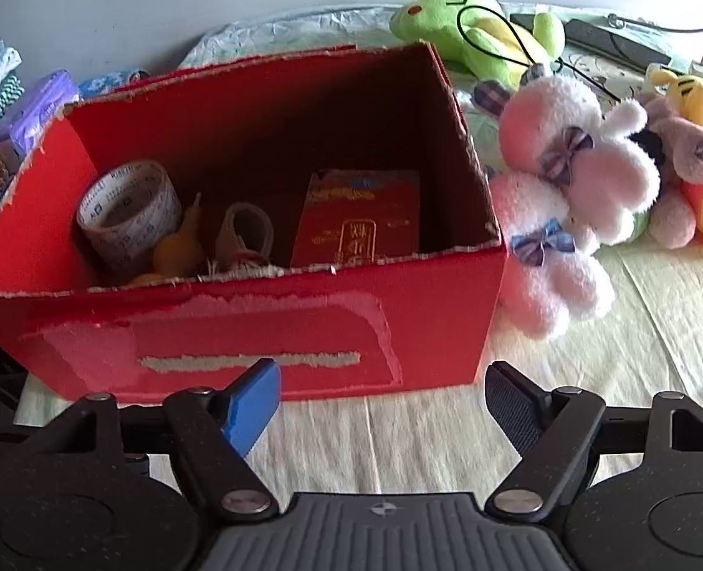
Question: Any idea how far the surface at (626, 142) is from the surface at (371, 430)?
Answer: My estimate is 25.5 cm.

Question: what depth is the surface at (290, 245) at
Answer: It's about 36.6 cm away.

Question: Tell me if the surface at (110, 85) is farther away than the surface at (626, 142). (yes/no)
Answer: Yes

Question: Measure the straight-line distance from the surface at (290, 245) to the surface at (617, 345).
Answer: About 26.1 cm apart.

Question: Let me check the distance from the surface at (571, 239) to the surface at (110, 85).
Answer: I get 70.8 cm.

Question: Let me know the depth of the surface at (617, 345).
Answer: The camera is 29.2 cm from the surface at (617, 345).

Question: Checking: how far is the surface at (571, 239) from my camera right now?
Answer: Maybe 28.7 cm.

